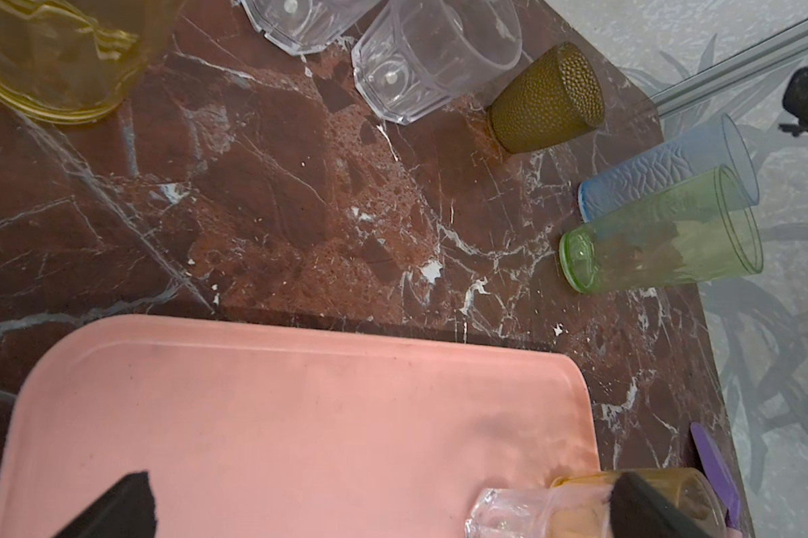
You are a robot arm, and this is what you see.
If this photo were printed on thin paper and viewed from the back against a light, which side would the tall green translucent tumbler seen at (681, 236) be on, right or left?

Left

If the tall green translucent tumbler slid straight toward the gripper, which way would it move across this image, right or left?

Left

